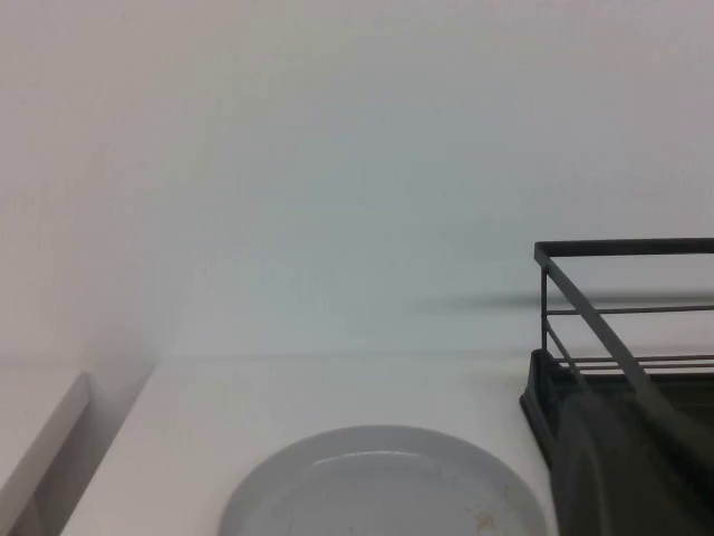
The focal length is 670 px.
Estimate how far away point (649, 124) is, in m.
0.534
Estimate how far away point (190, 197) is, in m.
0.562
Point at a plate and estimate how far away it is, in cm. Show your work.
Pixel: (385, 486)
Edges: (243, 480), (522, 480)
Apparent span = 522 - 243 = 279 px
True span ≈ 18.2 cm
Depth = focal length × true span / apparent span = 670 × 18.2 / 279 = 43.7 cm
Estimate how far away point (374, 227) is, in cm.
56.8
